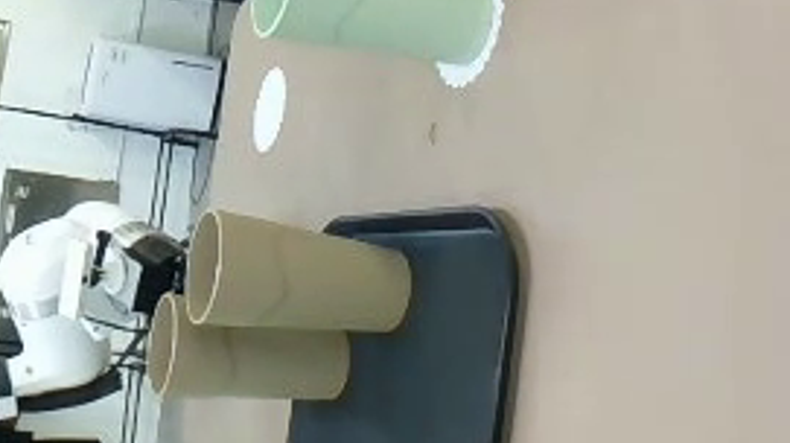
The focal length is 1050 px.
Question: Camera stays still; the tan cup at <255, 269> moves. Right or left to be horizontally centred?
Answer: Right.

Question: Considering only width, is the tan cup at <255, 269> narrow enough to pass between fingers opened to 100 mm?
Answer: Yes.

